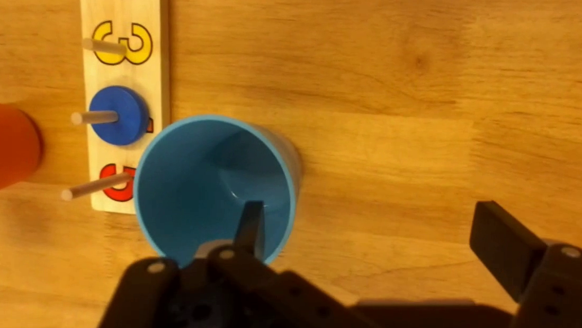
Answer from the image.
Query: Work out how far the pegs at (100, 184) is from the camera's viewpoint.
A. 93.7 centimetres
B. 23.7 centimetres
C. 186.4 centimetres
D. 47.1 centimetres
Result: B
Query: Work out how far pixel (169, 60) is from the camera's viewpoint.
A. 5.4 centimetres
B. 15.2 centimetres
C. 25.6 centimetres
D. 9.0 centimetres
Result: C
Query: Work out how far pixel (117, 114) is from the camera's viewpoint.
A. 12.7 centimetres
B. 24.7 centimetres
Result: B
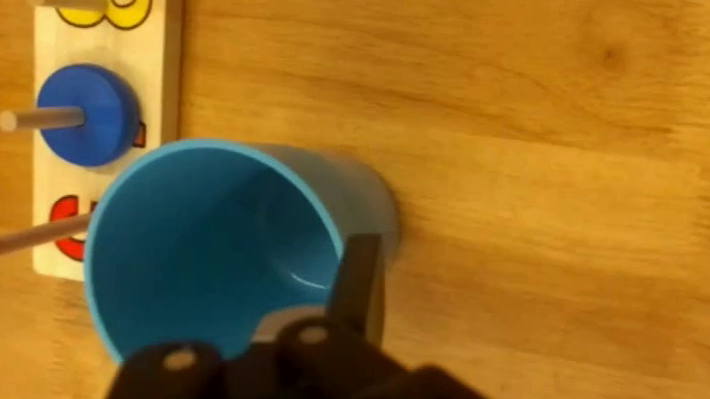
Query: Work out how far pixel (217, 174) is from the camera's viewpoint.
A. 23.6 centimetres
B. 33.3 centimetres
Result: A
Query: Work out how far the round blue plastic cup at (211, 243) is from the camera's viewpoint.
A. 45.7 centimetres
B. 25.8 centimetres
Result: B
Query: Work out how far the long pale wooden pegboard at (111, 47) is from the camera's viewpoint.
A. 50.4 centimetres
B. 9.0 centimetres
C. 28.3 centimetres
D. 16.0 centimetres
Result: C
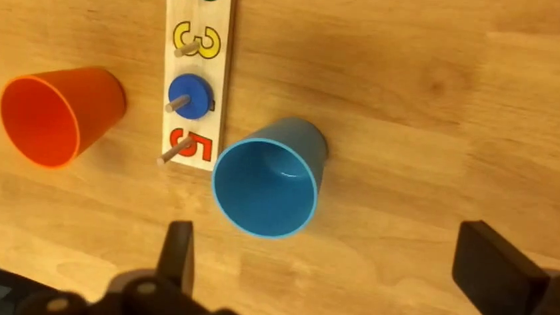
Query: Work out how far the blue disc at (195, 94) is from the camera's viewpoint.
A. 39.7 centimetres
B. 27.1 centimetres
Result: A
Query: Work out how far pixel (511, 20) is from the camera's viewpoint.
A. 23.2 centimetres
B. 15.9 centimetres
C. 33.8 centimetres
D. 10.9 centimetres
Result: C
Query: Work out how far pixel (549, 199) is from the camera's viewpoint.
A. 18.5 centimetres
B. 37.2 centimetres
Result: B
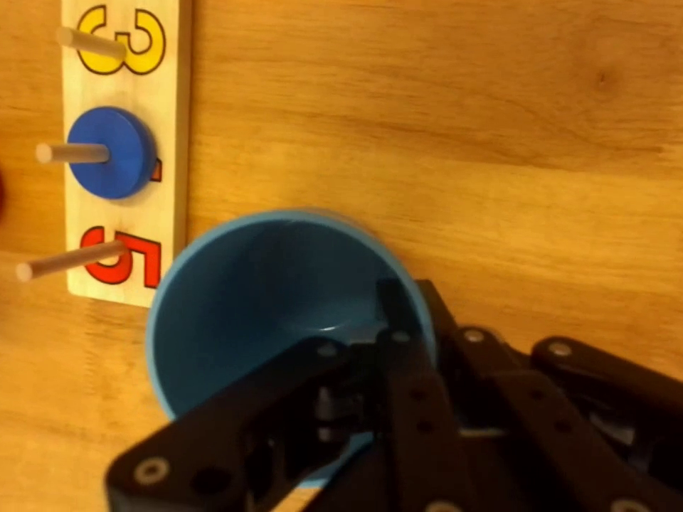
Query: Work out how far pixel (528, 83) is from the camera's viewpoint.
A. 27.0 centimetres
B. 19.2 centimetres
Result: B
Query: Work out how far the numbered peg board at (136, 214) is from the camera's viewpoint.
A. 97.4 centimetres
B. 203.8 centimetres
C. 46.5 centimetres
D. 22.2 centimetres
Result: D
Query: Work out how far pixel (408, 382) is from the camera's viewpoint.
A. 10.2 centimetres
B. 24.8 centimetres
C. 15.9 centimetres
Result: A
